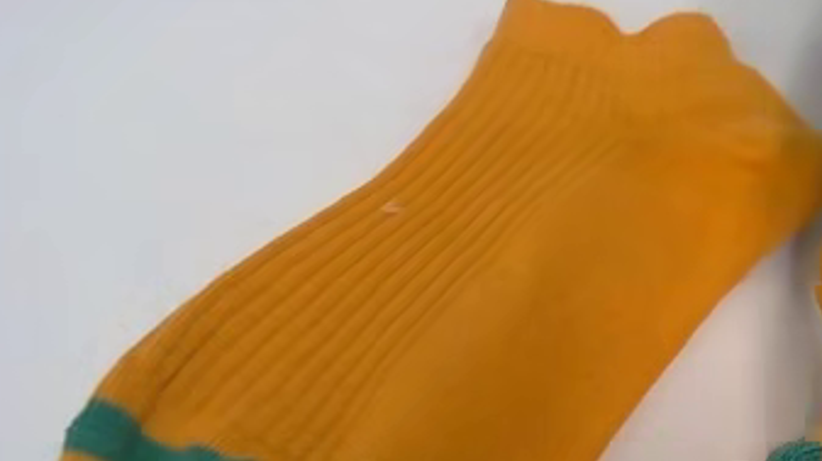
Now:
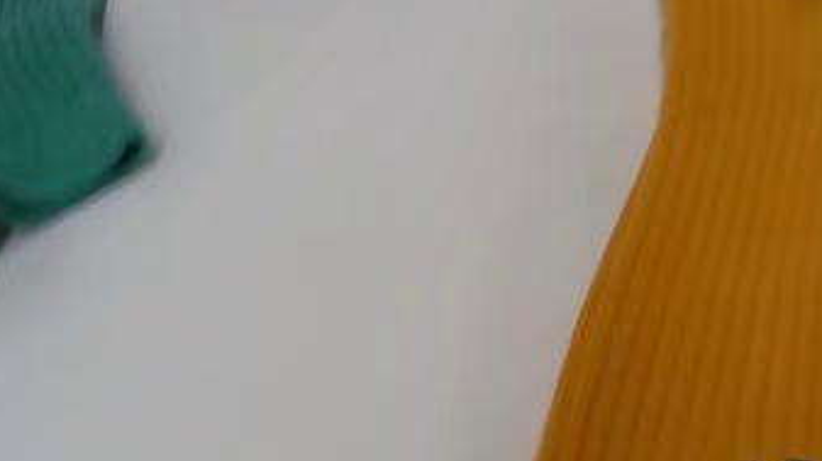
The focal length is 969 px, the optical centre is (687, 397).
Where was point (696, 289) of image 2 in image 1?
[363, 247]
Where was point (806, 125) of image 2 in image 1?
[513, 165]
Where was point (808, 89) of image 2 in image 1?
[532, 140]
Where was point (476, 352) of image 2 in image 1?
[174, 227]
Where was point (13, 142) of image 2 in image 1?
out of view
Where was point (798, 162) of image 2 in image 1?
[492, 189]
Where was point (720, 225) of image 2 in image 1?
[408, 209]
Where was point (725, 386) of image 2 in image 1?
[348, 324]
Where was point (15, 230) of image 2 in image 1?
out of view
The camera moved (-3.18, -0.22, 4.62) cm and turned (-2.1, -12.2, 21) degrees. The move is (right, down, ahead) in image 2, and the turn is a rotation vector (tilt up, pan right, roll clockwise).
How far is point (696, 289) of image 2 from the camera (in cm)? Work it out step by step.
Match in image 1: (363, 247)
Lens distortion: small
Corrected for the turn = (363, 247) rotated by (2.1, 12.2, -21) degrees = (539, 304)
Shift in x = 539 - 696 = -157 px
Pixels from centre = 539 - 687 = -148 px
Depth = (focal length * move right - pixels from centre * move ahead) / shift = (969 * (-3.18) - (-148) * 4.62) / (-157) = (-3081.42 - (-683.76)) / (-157) = -2397.66 / (-157) = 15.3 cm
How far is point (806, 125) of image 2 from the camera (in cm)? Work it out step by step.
Match in image 1: (513, 165)
Lens distortion: small
Corrected for the turn = (513, 165) rotated by (2.1, 12.2, -21) degrees = (640, 174)
Shift in x = 640 - 806 = -166 px
Pixels from centre = 640 - 687 = -47 px
Depth = (focal length * move right - pixels from centre * move ahead) / shift = (969 * (-3.18) - (-47) * 4.62) / (-166) = (-3081.42 - (-217.14)) / (-166) = -2864.28 / (-166) = 17.3 cm
